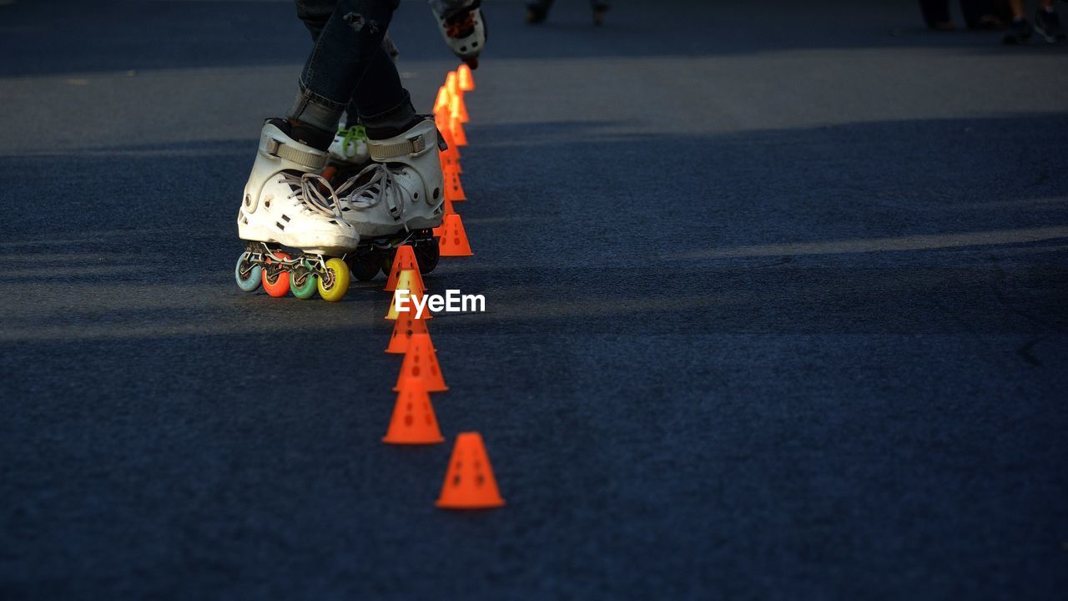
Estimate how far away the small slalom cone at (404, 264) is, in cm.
950.8
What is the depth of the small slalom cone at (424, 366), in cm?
750.0
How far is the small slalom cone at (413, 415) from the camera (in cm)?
677.7
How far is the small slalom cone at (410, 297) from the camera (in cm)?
881.2
